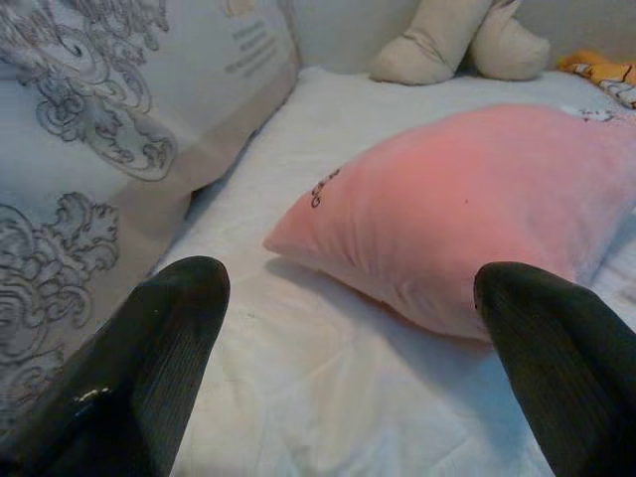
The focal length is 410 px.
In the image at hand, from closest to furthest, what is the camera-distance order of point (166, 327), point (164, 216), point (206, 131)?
1. point (166, 327)
2. point (164, 216)
3. point (206, 131)

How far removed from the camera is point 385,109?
36.16 inches

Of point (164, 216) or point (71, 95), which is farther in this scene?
point (164, 216)

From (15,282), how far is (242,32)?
607mm

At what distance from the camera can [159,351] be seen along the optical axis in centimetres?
6.5

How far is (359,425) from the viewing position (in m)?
0.304

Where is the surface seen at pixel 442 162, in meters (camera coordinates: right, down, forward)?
(0.096, -0.060, 0.323)

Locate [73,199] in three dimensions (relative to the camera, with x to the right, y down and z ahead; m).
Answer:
(-0.194, -0.031, 0.320)

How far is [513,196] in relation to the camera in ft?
0.978

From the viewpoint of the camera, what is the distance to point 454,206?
0.288 meters

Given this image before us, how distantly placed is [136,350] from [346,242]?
284mm

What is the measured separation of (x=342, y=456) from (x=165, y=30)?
0.500m

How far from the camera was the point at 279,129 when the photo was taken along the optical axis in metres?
0.820

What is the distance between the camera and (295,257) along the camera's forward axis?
39.9 centimetres

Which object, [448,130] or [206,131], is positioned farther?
[206,131]

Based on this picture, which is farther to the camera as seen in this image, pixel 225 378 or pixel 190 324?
pixel 225 378

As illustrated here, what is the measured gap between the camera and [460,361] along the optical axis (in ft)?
1.091

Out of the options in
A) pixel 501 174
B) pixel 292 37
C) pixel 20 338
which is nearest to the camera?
pixel 20 338

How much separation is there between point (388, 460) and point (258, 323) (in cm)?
15.2

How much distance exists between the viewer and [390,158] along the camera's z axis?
0.348 meters

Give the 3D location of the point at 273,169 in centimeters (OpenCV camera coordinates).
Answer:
(-7.5, -10.9, 65.1)

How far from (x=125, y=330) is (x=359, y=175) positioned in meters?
0.304

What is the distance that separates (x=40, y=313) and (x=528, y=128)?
1.432ft
